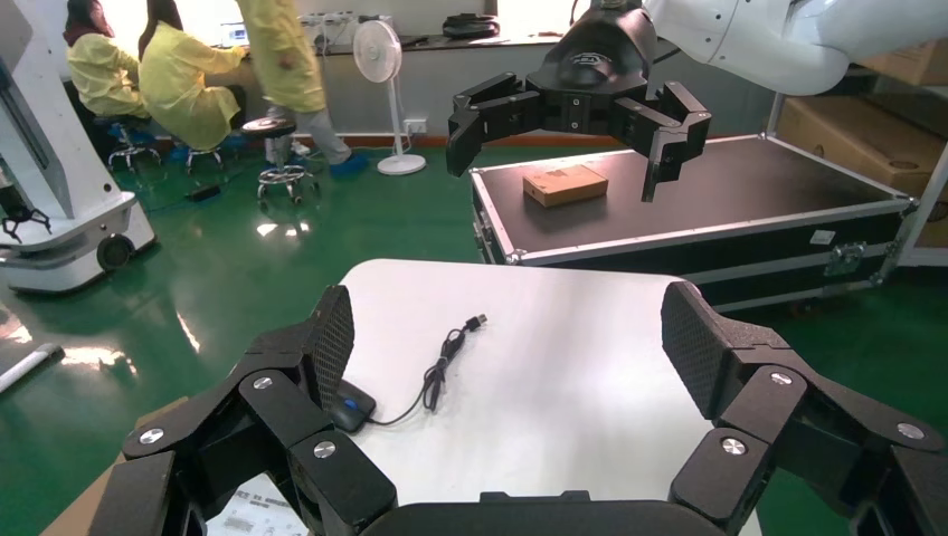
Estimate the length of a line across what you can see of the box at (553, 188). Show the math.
True size ≈ 26.3 cm
Opposite edges: (527, 194), (602, 177)
Size in pixels = √((602 − 527)² + (194 − 177)²) = 77 px
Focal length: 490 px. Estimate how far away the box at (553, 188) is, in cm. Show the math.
Depth = focal length × true size ÷ size in pixels = 490 × 26.3 ÷ 77 = 167.4 cm
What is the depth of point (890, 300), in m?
1.91
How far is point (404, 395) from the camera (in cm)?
59.8
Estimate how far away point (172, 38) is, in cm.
305.8
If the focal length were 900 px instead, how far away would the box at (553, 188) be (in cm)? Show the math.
Depth = focal length × true size ÷ size in pixels = 900 × 26.3 ÷ 77 = 307.4 cm
